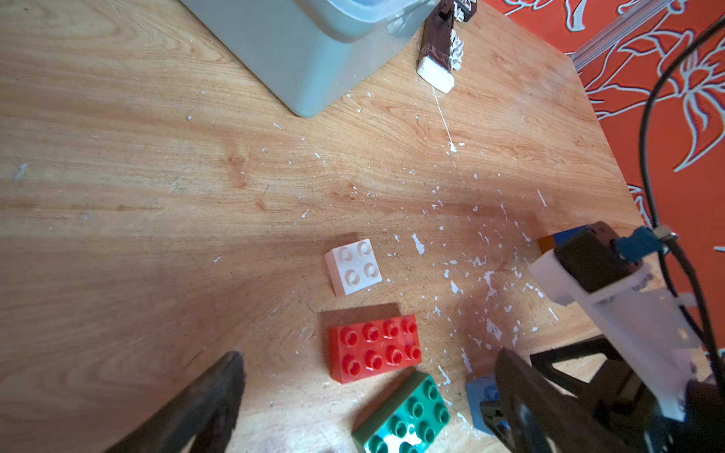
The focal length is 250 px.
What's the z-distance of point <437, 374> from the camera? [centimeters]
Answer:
~20.8 cm
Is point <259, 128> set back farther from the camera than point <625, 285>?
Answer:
yes
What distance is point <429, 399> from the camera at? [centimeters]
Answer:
~17.5 cm
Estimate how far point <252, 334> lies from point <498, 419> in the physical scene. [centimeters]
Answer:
~18.3 cm
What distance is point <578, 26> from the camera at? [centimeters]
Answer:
~59.6 cm
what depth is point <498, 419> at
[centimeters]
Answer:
~18.5 cm
